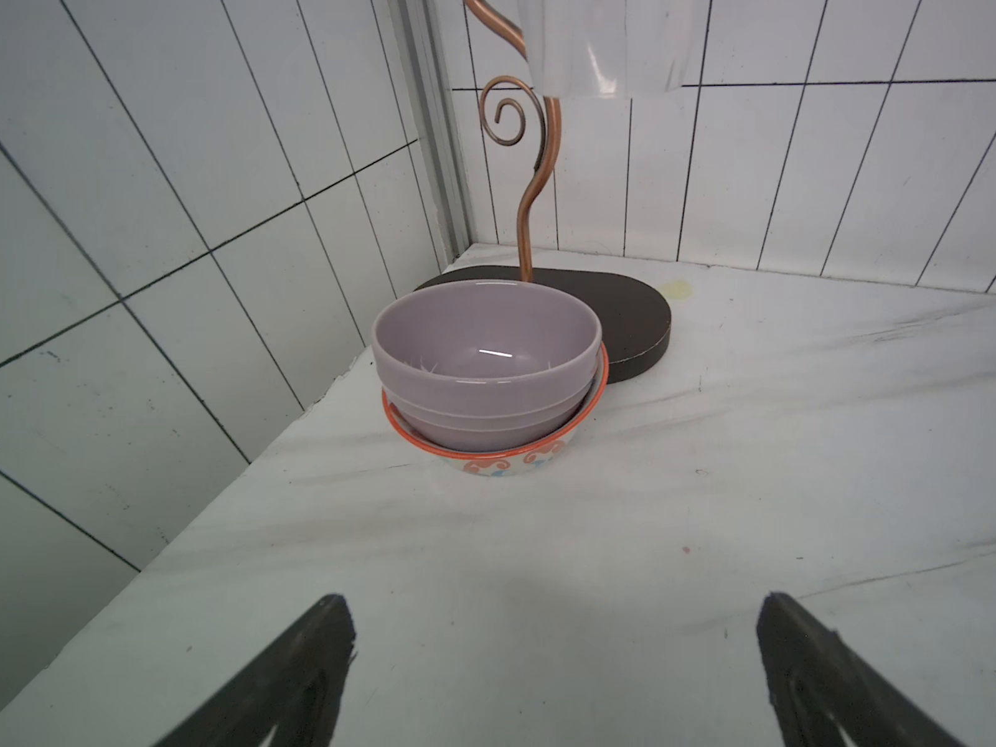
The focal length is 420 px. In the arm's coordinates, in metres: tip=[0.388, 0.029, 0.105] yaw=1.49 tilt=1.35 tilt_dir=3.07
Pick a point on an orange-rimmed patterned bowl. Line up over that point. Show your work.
Orange-rimmed patterned bowl: pixel (510, 462)
Spot straight below the gripper: (558, 727)
Offset right in the picture ≈ -0.018 m
Offset up in the picture ≈ 0.084 m
Picture right, in the arm's axes = (cos(yaw), sin(yaw)) = (cos(1.49), sin(1.49)) = (0.081, 0.997)
Picture up, in the arm's axes = (-sin(yaw), cos(yaw)) = (-0.997, 0.081)
Move = offset right * picture right + offset up * picture up = -0.018 * (0.081, 0.997) + 0.084 * (-0.997, 0.081) = (-0.085, -0.011) m
Target = tip + move = (0.388, 0.029) + (-0.085, -0.011) = (0.303, 0.018) m
Length of the move = sqrt((-0.085)^2 + (-0.011)^2) = 0.086 m
Lined up before the move (within 0.02 m)? 0.086 >= 0.02, so no
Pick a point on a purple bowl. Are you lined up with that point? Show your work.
Purple bowl: pixel (485, 362)
Spot straight below the gripper: (558, 727)
Offset right in the picture ≈ -0.038 m
Offset up in the picture ≈ 0.161 m
Picture right, in the arm's axes = (cos(yaw), sin(yaw)) = (cos(1.49), sin(1.49)) = (0.081, 0.997)
Picture up, in the arm's axes = (-sin(yaw), cos(yaw)) = (-0.997, 0.081)
Move = offset right * picture right + offset up * picture up = -0.038 * (0.081, 0.997) + 0.161 * (-0.997, 0.081) = (-0.164, -0.025) m
Target = tip + move = (0.388, 0.029) + (-0.164, -0.025) = (0.224, 0.004) m
Length of the move = sqrt((-0.164)^2 + (-0.025)^2) = 0.166 m
Lined up (within 0.02 m)? 0.166 >= 0.02, so no
